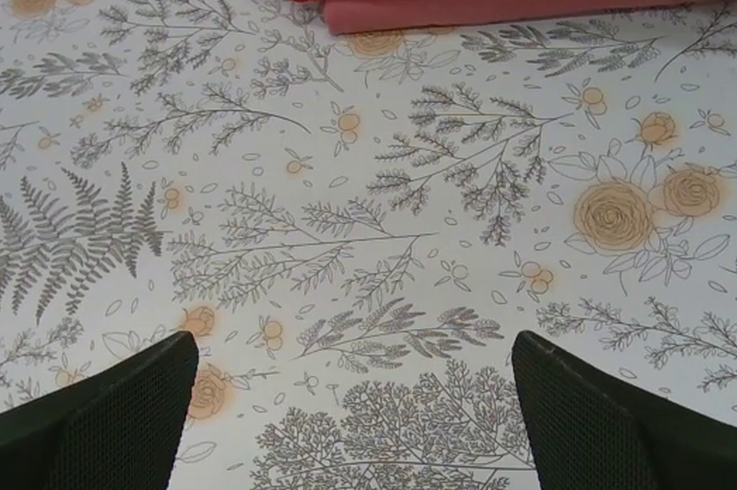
Where would you grab the floral table covering at (x=150, y=148), its left or right side, to pull it in toward the middle of the image?
A) left B) right
Answer: B) right
If you stood in front of the camera facing into its lens, which hand would be on the side of the floral table covering at (x=150, y=148): right or left?
A) right B) left
Answer: A) right
